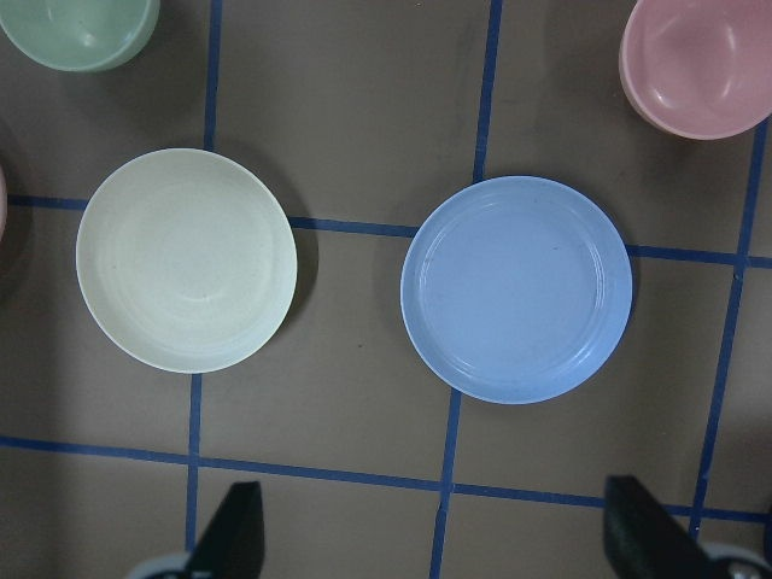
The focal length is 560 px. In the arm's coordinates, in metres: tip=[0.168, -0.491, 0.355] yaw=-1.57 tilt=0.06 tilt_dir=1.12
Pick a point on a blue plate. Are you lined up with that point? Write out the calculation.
Blue plate: at (515, 286)
Going straight down, the gripper lands at: (425, 327)
Offset right in the picture ≈ 0.083 m
Offset up in the picture ≈ 0.037 m
Picture right, in the arm's axes = (cos(yaw), sin(yaw)) = (cos(-1.57), sin(-1.57)) = (0.001, -1.000)
Picture up, in the arm's axes = (-sin(yaw), cos(yaw)) = (1.000, 0.001)
Move = offset right · picture right + offset up · picture up = 0.083 · (0.001, -1.000) + 0.037 · (1.000, 0.001) = (0.037, -0.083) m
New position = tip + move = (0.168, -0.491) + (0.037, -0.083) = (0.205, -0.574) m
Length of the move = √(0.037² + (-0.083)²) = 0.091 m
Lined up (within 0.02 m)? 0.091 ≥ 0.02, so no
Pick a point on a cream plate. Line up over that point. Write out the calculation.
Cream plate: at (187, 258)
Going straight down, the gripper lands at: (425, 327)
Offset right in the picture ≈ -0.218 m
Offset up in the picture ≈ 0.065 m
Picture right, in the arm's axes = (cos(yaw), sin(yaw)) = (cos(-1.57), sin(-1.57)) = (0.001, -1.000)
Picture up, in the arm's axes = (-sin(yaw), cos(yaw)) = (1.000, 0.001)
Move = offset right · picture right + offset up · picture up = -0.218 · (0.001, -1.000) + 0.065 · (1.000, 0.001) = (0.065, 0.218) m
New position = tip + move = (0.168, -0.491) + (0.065, 0.218) = (0.233, -0.273) m
Length of the move = √(0.065² + 0.218²) = 0.227 m
Lined up to begin with (within 0.02 m)? 0.227 ≥ 0.02, so no
